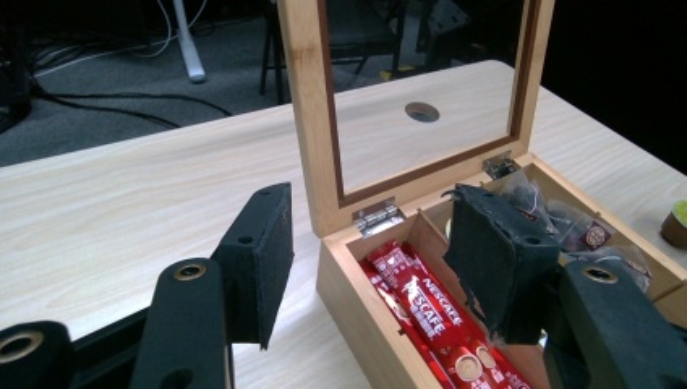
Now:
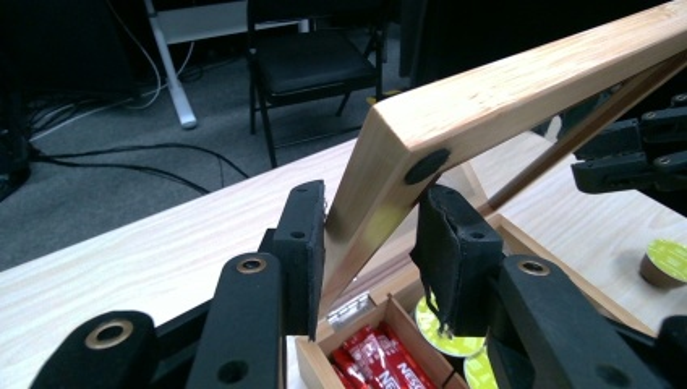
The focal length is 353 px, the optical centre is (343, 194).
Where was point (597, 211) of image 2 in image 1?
[620, 175]
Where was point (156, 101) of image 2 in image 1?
[165, 51]
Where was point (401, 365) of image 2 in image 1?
[425, 280]
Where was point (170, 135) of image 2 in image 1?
[178, 87]
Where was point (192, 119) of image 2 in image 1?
[200, 73]
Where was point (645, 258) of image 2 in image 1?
[669, 218]
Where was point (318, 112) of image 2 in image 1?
hidden
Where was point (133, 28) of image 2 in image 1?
out of view
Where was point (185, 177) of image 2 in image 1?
hidden
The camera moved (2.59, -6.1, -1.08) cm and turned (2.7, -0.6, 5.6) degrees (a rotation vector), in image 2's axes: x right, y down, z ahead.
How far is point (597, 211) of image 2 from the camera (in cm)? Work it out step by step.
Match in image 1: (620, 175)
Lens distortion: small
Corrected for the turn = (620, 175) rotated by (-2.7, 0.6, -5.6) degrees = (623, 164)
Parallax in y = 164 − 211 = -47 px
Pixels from centre = 164 − 194 = -30 px
Depth = (focal length × move down − pixels from centre × move ahead) / parallax = (353 × (-6.1) − (-30) × (-1.08)) / (-47) = (-2153.3 − 32.4) / (-47) = -2185.7 / (-47) = 46.5 cm
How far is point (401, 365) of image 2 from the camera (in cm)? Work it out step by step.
Match in image 1: (425, 280)
Lens distortion: small
Corrected for the turn = (425, 280) rotated by (-2.7, 0.6, -5.6) degrees = (439, 289)
Parallax in y = 289 − 365 = -76 px
Pixels from centre = 289 − 194 = 95 px
Depth = (focal length × move down − pixels from centre × move ahead) / parallax = (353 × (-6.1) − 95 × (-1.08)) / (-76) = (-2153.3 − (-102.6)) / (-76) = -2050.7 / (-76) = 27.0 cm
